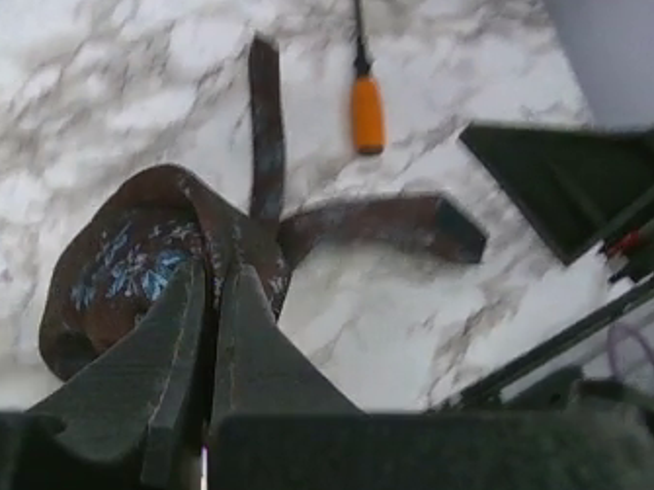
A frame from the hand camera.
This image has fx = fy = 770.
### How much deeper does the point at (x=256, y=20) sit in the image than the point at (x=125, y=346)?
51.5 centimetres

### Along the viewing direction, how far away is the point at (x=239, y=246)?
15.2 centimetres

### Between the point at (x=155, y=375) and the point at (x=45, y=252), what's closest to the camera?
the point at (x=155, y=375)

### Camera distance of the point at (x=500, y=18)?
75.9 centimetres

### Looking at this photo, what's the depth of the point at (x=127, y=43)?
55.3 centimetres

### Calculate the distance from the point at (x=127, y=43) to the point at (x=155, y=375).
50.8 centimetres

